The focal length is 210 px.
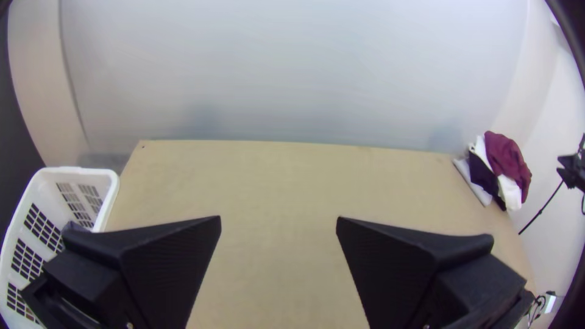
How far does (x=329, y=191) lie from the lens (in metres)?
0.42

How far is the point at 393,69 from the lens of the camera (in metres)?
0.51

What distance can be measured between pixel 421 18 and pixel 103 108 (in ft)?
3.38

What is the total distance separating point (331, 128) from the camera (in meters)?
0.65

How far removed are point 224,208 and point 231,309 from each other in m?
0.18

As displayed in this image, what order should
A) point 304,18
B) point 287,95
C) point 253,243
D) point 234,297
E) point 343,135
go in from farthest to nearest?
point 343,135
point 287,95
point 304,18
point 253,243
point 234,297

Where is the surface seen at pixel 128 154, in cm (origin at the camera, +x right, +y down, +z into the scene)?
(-55.0, -5.2, 63.6)

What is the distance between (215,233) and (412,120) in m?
0.77

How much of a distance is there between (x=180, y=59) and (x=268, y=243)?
1.590ft

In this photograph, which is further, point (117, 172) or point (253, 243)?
point (117, 172)

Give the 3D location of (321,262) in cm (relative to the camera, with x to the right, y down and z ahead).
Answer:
(6.9, 14.8, 30.3)

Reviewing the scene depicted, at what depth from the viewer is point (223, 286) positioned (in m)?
0.26

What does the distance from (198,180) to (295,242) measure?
0.22 meters

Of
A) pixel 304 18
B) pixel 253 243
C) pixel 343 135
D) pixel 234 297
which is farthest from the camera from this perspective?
pixel 343 135

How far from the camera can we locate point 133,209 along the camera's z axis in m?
0.32

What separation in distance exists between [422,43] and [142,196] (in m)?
0.83

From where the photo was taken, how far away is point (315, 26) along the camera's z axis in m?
0.42

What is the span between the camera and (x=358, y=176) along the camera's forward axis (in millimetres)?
456

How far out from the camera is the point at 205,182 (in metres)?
0.40

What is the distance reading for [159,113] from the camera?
0.55 m

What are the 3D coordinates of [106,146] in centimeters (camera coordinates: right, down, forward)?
(-65.0, -8.4, 59.9)

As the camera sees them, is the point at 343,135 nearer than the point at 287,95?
No

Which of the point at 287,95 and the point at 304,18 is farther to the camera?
the point at 287,95
